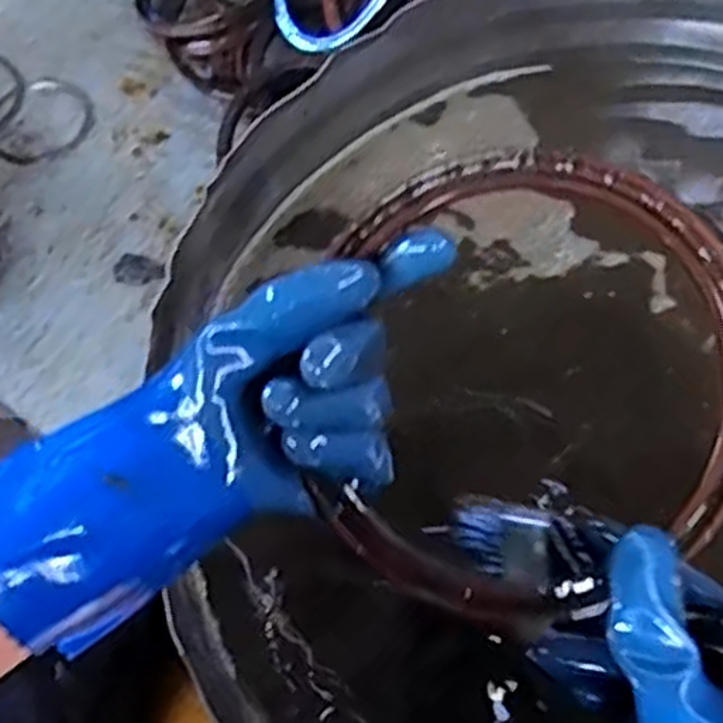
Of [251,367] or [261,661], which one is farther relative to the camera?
[261,661]

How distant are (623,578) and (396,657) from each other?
0.17m

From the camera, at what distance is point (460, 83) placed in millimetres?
656

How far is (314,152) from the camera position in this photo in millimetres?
612

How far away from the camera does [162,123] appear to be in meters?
1.05

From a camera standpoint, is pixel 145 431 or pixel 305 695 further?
pixel 305 695

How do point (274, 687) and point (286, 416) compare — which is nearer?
point (286, 416)

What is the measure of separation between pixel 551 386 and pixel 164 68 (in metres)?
0.72

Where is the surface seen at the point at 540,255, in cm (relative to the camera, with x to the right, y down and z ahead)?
(11.6, -6.8, 59.9)

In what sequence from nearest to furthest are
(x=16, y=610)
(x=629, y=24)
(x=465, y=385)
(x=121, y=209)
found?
(x=16, y=610) < (x=465, y=385) < (x=629, y=24) < (x=121, y=209)

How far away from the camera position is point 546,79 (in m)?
0.66

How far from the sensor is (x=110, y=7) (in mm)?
1139

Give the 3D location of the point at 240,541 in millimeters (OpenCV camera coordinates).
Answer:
(-69, 104, 531)

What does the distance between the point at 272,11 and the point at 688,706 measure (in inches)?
33.81

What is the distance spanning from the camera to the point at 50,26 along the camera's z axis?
1.12 m

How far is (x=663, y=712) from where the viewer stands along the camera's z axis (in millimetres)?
336

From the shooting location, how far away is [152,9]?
1068 mm

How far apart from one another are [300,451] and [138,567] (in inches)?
3.09

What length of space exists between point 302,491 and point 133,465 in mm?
70

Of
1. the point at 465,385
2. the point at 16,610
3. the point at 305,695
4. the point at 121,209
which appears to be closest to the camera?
the point at 16,610

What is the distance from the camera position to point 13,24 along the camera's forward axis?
1121 millimetres

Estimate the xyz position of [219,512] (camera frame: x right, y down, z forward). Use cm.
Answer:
(-5.8, 6.2, 37.8)

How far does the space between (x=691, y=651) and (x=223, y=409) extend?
0.667 ft
